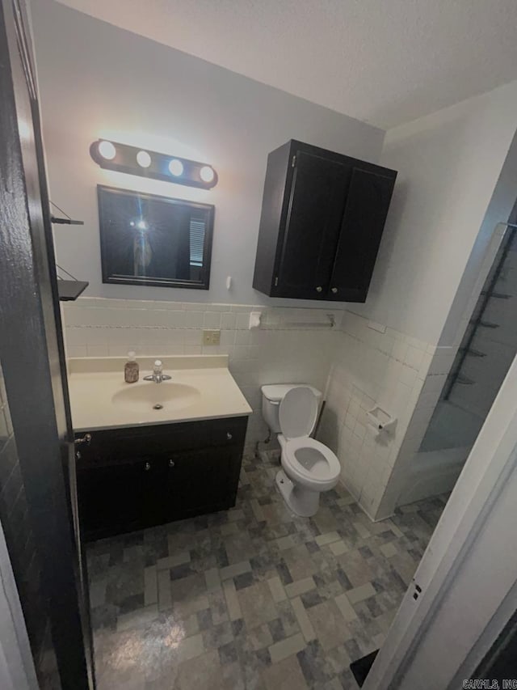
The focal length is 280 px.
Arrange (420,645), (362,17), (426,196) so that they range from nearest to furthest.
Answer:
(420,645) → (362,17) → (426,196)

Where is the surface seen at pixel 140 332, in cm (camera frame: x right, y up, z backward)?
(-68, 8, -160)

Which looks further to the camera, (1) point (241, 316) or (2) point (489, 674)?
(1) point (241, 316)

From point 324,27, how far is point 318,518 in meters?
2.43

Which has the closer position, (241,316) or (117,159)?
(117,159)

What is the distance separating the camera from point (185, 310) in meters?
1.65

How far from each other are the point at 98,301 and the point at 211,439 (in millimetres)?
951

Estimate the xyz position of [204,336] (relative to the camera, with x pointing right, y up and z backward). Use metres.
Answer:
(-0.34, 0.05, -1.74)

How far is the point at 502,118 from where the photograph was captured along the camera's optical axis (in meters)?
1.17

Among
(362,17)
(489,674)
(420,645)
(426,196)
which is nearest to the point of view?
(489,674)

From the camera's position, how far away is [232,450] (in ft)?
5.03

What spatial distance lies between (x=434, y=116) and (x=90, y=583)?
290cm

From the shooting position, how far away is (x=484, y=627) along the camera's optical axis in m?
0.58

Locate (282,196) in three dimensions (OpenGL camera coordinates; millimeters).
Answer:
(121, 757, -1402)

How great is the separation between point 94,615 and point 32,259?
1632 millimetres

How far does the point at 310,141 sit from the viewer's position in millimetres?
1568

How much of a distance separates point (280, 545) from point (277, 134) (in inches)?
91.4

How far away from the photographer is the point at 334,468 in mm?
1729

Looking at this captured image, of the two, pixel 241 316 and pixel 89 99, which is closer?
pixel 89 99

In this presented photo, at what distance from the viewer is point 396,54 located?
109cm

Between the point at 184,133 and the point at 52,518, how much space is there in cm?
161

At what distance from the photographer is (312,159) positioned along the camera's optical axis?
4.43 feet

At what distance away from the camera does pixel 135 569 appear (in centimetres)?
139
